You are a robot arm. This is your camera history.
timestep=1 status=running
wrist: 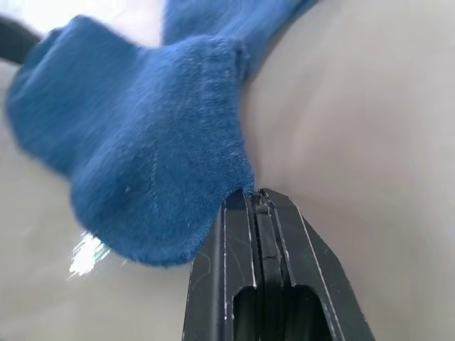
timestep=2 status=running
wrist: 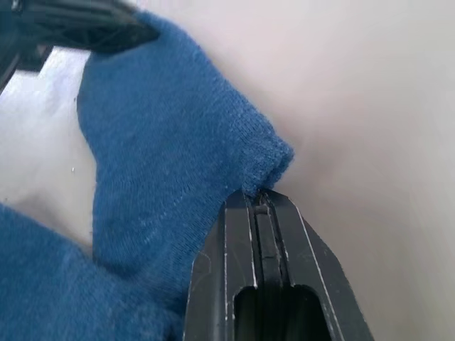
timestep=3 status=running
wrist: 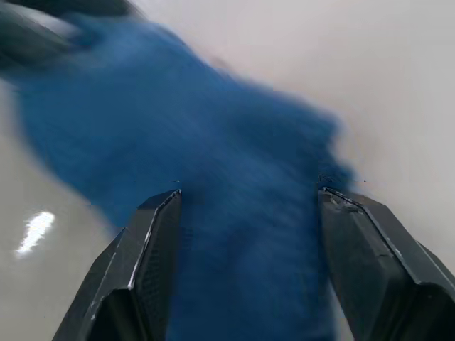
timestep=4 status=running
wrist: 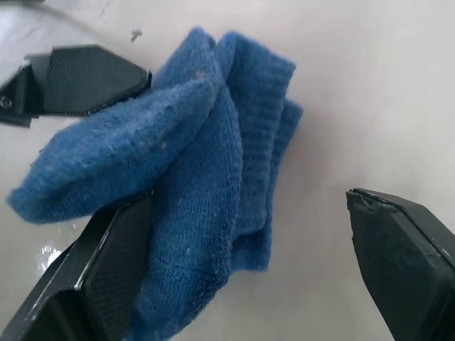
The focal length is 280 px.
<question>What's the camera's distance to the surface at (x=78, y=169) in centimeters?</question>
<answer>Approx. 6.9 centimeters.</answer>
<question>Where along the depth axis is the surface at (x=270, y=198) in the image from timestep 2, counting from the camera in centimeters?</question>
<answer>Approx. 8.0 centimeters.</answer>
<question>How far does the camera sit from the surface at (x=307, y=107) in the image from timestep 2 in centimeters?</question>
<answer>Approx. 10.3 centimeters.</answer>
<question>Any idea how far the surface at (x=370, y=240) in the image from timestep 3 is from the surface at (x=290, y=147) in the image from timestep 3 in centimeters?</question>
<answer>Approx. 4.4 centimeters.</answer>
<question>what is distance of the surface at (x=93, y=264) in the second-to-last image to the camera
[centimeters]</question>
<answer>Approx. 6.5 centimeters.</answer>
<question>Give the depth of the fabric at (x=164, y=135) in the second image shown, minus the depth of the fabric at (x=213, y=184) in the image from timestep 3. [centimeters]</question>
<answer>2.2 centimeters.</answer>
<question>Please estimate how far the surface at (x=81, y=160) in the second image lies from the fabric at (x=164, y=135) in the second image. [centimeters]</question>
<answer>Approx. 5.9 centimeters.</answer>
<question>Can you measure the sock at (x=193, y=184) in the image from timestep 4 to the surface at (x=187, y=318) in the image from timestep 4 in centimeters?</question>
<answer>Approx. 4.1 centimeters.</answer>
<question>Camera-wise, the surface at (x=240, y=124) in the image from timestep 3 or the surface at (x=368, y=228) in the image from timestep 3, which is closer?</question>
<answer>The surface at (x=368, y=228) in the image from timestep 3.</answer>
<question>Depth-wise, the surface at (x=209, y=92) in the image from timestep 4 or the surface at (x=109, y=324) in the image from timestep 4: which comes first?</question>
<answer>The surface at (x=109, y=324) in the image from timestep 4.</answer>
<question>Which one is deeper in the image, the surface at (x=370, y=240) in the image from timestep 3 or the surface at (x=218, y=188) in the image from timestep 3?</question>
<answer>The surface at (x=218, y=188) in the image from timestep 3.</answer>
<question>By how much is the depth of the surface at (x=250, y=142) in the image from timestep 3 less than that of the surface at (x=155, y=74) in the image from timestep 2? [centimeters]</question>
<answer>3.3 centimeters.</answer>
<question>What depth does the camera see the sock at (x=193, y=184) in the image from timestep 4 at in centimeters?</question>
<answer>Approx. 9.0 centimeters.</answer>
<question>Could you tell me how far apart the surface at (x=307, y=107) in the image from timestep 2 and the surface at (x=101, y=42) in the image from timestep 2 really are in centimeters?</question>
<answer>Approx. 13.0 centimeters.</answer>
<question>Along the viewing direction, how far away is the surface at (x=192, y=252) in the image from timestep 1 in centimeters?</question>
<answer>Approx. 9.5 centimeters.</answer>
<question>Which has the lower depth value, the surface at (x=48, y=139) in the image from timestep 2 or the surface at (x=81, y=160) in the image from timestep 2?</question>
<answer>The surface at (x=81, y=160) in the image from timestep 2.</answer>
